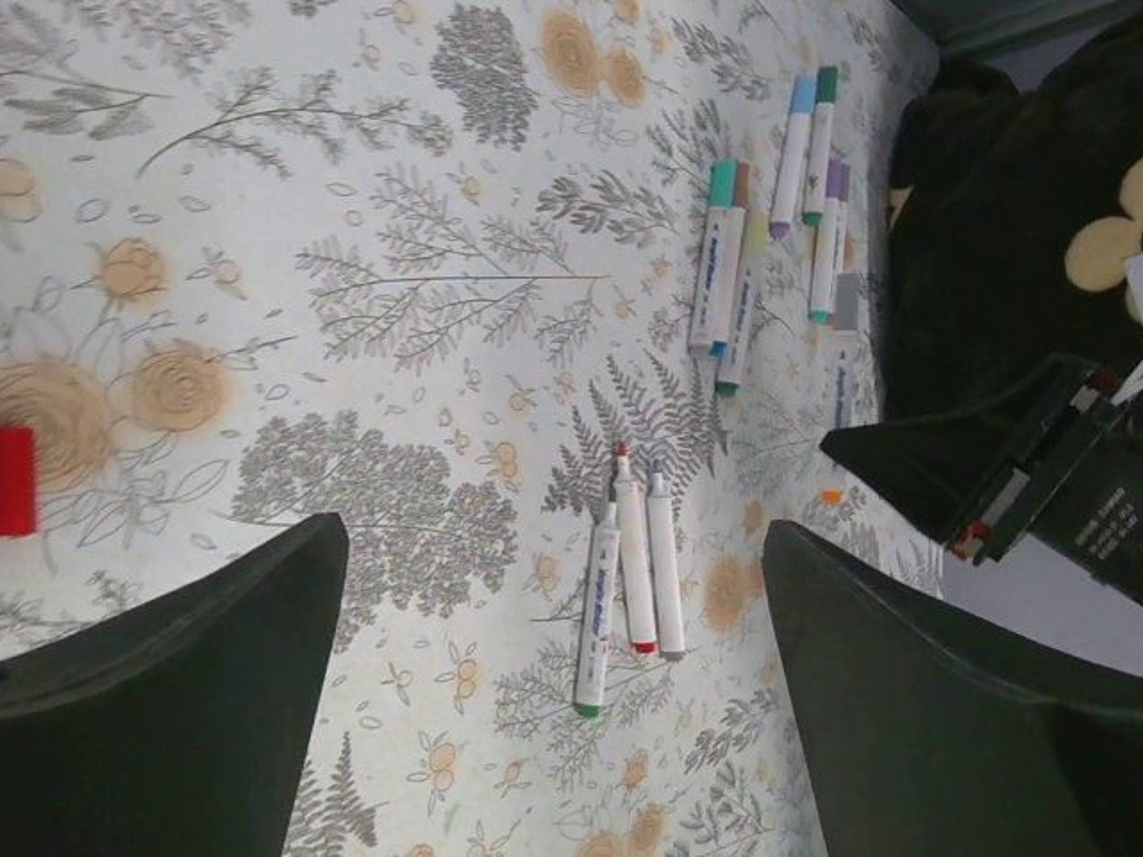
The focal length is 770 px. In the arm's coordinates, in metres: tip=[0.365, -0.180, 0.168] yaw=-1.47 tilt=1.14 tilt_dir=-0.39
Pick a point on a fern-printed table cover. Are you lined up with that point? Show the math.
Fern-printed table cover: pixel (263, 240)
Going straight down, the gripper lands at: (226, 508)
Offset right in the picture ≈ 0.008 m
Offset up in the picture ≈ 0.094 m
Picture right, in the arm's axes = (cos(yaw), sin(yaw)) = (cos(-1.47), sin(-1.47)) = (0.101, -0.995)
Picture up, in the arm's axes = (-sin(yaw), cos(yaw)) = (0.995, 0.101)
Move = offset right * picture right + offset up * picture up = 0.008 * (0.101, -0.995) + 0.094 * (0.995, 0.101) = (0.094, 0.002) m
New position = tip + move = (0.365, -0.180) + (0.094, 0.002) = (0.459, -0.178) m
Length of the move = sqrt(0.094^2 + 0.002^2) = 0.094 m
Lined up (within 0.02 m)? 0.094 >= 0.02, so no
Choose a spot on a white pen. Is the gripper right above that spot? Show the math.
White pen: pixel (658, 504)
Going straight down, the gripper lands at: (226, 508)
Offset right in the picture ≈ 0.224 m
Offset up in the picture ≈ -0.004 m
Picture right, in the arm's axes = (cos(yaw), sin(yaw)) = (cos(-1.47), sin(-1.47)) = (0.101, -0.995)
Picture up, in the arm's axes = (-sin(yaw), cos(yaw)) = (0.995, 0.101)
Move = offset right * picture right + offset up * picture up = 0.224 * (0.101, -0.995) + (-0.004) * (0.995, 0.101) = (0.019, -0.223) m
New position = tip + move = (0.365, -0.180) + (0.019, -0.223) = (0.384, -0.403) m
Length of the move = sqrt(0.019^2 + (-0.223)^2) = 0.224 m
Lined up (within 0.02 m)? 0.224 >= 0.02, so no
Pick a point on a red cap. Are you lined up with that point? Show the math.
Red cap: pixel (6, 441)
Going straight down, the gripper lands at: (226, 508)
Offset right in the picture ≈ -0.064 m
Offset up in the picture ≈ 0.020 m
Picture right, in the arm's axes = (cos(yaw), sin(yaw)) = (cos(-1.47), sin(-1.47)) = (0.101, -0.995)
Picture up, in the arm's axes = (-sin(yaw), cos(yaw)) = (0.995, 0.101)
Move = offset right * picture right + offset up * picture up = -0.064 * (0.101, -0.995) + 0.020 * (0.995, 0.101) = (0.013, 0.066) m
New position = tip + move = (0.365, -0.180) + (0.013, 0.066) = (0.378, -0.114) m
Length of the move = sqrt(0.013^2 + 0.066^2) = 0.067 m
Lined up (within 0.02 m)? 0.067 >= 0.02, so no
